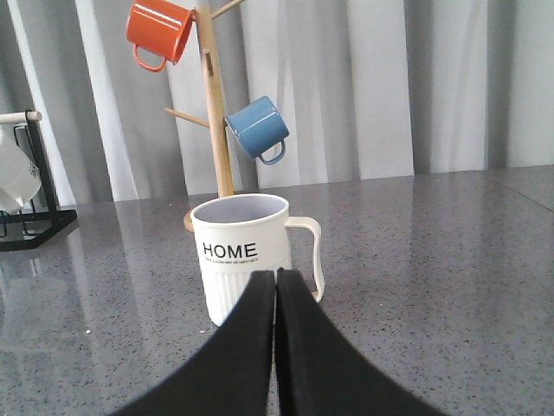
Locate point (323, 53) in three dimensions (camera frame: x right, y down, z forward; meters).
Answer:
(0.082, -0.241, 0.714)

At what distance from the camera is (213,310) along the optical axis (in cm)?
35.7

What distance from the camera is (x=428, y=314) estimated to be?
35.3 centimetres

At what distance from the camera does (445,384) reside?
27.5 cm

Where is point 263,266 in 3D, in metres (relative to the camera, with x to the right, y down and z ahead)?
(-0.008, 0.053, 0.332)

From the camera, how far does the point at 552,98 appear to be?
0.712m

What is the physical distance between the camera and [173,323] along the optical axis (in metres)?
0.373

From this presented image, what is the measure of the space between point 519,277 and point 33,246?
1.900ft

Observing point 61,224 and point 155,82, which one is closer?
point 61,224

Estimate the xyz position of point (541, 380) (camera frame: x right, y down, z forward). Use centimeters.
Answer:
(16.9, 11.5, 27.0)

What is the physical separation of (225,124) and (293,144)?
19.1 centimetres

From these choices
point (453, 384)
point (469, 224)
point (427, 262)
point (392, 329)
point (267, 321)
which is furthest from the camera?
point (469, 224)

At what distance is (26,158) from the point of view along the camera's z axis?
0.607 m

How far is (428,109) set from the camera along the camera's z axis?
0.738 metres

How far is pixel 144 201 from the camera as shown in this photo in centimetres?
76.9

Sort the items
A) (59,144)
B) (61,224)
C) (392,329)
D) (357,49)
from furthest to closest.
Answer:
1. (59,144)
2. (357,49)
3. (61,224)
4. (392,329)

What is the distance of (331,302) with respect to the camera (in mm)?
382

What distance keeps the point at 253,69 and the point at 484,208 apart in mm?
425

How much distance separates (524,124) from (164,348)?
2.285ft

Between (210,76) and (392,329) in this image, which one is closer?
(392,329)

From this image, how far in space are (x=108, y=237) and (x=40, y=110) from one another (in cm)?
32.0

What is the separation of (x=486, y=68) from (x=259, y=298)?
2.395ft
